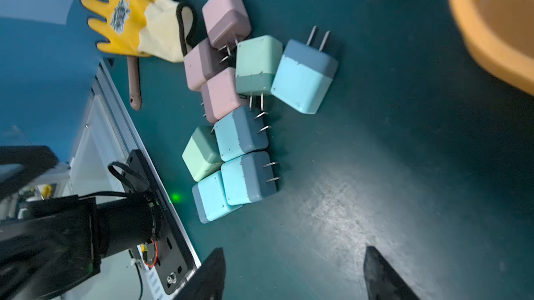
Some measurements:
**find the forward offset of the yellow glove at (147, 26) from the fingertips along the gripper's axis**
Approx. 9.7 inches.

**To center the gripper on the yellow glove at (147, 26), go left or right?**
Left.

